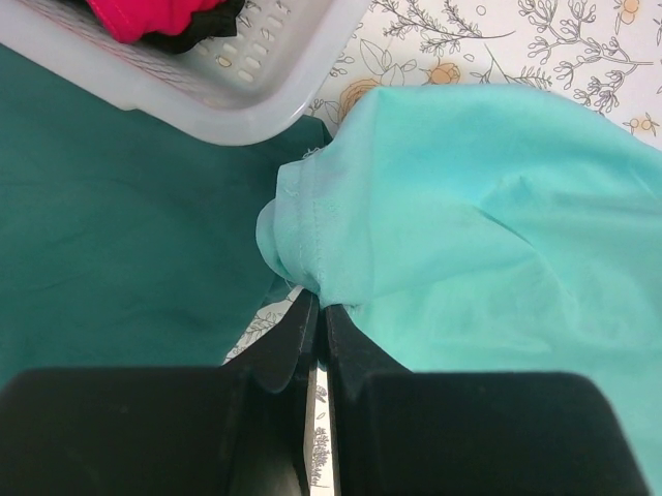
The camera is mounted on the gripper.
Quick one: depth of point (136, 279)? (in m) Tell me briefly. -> The camera is 0.247 meters from point (136, 279).
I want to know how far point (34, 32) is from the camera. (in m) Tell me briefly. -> That's 0.153 meters.
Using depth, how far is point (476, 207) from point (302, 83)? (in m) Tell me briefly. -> Approximately 0.155 meters.
